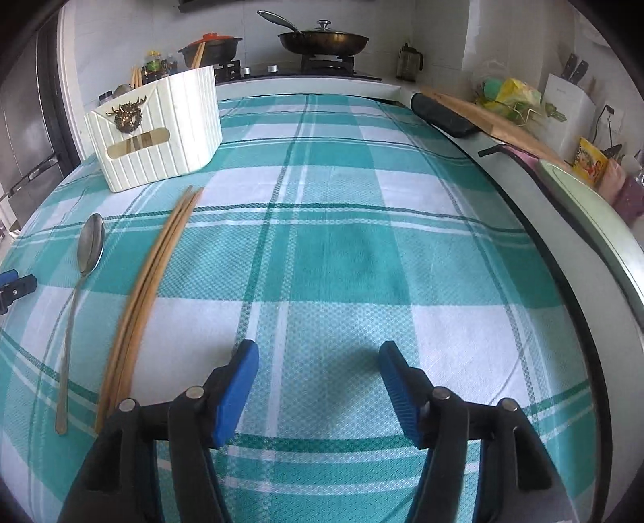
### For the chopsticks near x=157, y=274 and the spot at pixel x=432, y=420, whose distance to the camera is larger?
the chopsticks near x=157, y=274

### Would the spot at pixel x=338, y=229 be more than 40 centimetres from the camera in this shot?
no

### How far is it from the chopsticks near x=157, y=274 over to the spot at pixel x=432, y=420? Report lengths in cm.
17.9 centimetres

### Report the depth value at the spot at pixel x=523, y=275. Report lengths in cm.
15.9 centimetres

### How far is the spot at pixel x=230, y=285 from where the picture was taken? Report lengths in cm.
14.9 centimetres

